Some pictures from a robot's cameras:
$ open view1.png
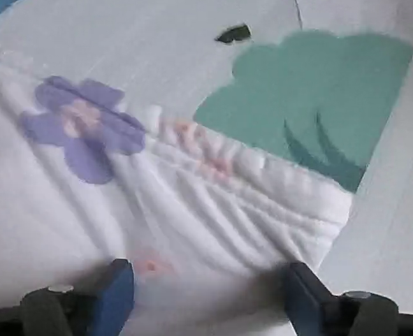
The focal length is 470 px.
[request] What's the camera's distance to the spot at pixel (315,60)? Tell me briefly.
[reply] 0.274 metres, roughly.
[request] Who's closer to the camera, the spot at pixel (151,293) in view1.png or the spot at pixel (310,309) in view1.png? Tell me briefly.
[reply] I'd say the spot at pixel (310,309) in view1.png.
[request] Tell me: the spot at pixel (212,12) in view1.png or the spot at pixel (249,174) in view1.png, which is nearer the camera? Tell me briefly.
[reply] Should be the spot at pixel (249,174) in view1.png.
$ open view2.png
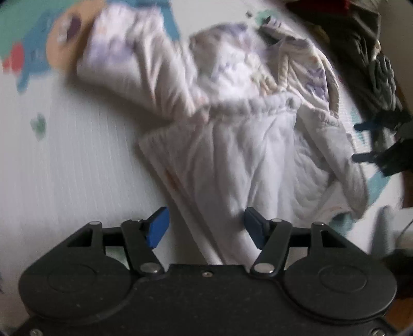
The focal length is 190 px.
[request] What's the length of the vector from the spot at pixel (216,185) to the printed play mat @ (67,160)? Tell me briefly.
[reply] About 0.148 metres apart.
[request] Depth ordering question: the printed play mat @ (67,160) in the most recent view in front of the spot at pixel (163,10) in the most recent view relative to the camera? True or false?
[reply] True
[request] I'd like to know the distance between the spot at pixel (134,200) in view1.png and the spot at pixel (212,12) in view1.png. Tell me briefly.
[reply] That's roughly 0.193 metres.
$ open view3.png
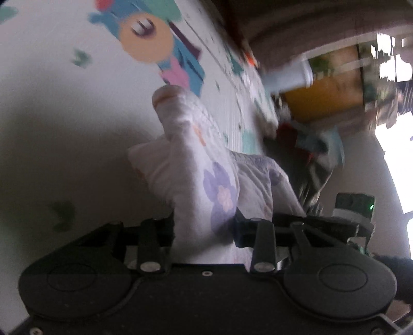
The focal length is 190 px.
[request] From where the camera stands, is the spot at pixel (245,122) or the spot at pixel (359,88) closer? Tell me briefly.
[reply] The spot at pixel (245,122), I think.
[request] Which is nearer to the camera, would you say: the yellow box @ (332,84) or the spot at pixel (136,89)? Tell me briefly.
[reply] The spot at pixel (136,89) is nearer.
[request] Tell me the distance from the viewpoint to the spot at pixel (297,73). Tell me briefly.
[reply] Looks like 1.109 metres.
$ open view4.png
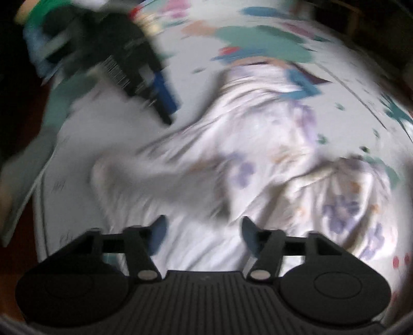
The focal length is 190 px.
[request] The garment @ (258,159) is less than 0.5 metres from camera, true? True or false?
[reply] True
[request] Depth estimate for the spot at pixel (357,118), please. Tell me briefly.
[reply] Close to 0.337 metres.
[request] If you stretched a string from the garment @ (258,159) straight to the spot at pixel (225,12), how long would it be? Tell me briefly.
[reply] Roughly 0.838 metres.
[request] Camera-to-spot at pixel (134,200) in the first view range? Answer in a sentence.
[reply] The camera is 0.147 metres from the spot at pixel (134,200) in the first view.
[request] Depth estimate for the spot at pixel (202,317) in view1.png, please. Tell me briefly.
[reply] Roughly 0.137 metres from the viewpoint.
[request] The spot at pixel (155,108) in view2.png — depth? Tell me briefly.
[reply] Estimated at 0.176 metres.
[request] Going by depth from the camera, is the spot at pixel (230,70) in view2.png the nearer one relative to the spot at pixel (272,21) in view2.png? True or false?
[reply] True
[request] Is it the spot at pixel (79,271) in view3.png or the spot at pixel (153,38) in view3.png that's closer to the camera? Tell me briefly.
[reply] That would be the spot at pixel (79,271) in view3.png.
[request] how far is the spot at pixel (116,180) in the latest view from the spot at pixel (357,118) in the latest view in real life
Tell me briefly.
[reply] Best guess: 0.524 metres.
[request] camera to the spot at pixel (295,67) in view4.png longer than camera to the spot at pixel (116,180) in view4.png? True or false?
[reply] True
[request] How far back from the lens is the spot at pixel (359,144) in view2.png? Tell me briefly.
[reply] I'd say 0.393 metres.
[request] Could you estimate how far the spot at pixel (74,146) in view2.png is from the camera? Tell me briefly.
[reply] Close to 0.160 metres.
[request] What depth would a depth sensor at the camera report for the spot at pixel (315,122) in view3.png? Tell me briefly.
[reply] Around 1.758 metres.
